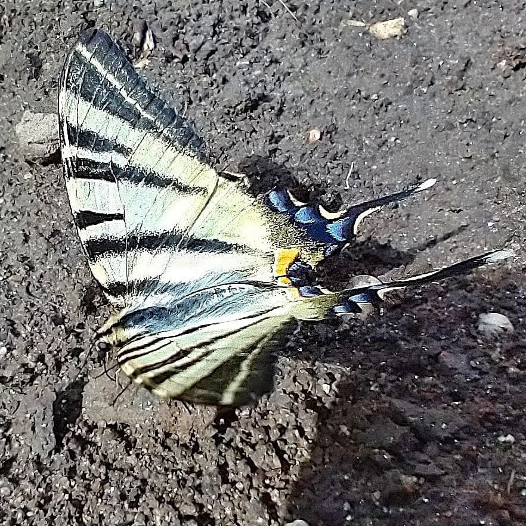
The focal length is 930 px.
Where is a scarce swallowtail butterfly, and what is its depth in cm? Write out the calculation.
Position in the image: (194, 240)
Edges: (62, 72), (277, 333)
Size in the image = √((277 - 62)² + (333 - 72)²) = 338 px
Physical size ≈ 4.7 cm
Depth = focal length × physical size / size in the image = 930 × 4.7 / 338 = 12.9 cm
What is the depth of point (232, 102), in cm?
15.0
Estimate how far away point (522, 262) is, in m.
0.14
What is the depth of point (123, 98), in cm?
13.1
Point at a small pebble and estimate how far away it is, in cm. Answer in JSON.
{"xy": [494, 324], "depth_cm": 13.3}
